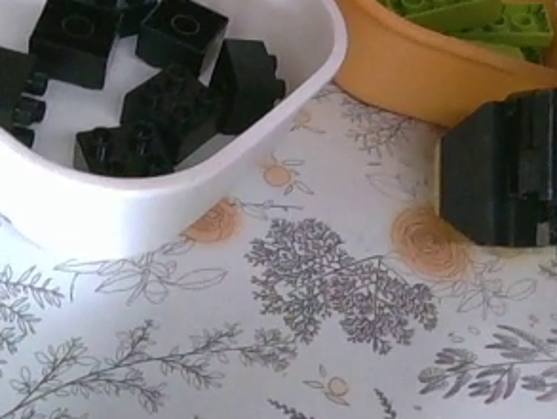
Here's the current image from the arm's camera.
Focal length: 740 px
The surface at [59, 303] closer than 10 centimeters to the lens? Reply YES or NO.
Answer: NO
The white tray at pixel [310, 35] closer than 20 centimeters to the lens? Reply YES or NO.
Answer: NO
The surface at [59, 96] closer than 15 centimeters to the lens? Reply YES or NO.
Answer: NO
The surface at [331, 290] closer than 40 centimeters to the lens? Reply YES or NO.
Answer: YES
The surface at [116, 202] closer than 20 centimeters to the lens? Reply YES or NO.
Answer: NO
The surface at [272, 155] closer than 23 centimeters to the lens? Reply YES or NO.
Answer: NO
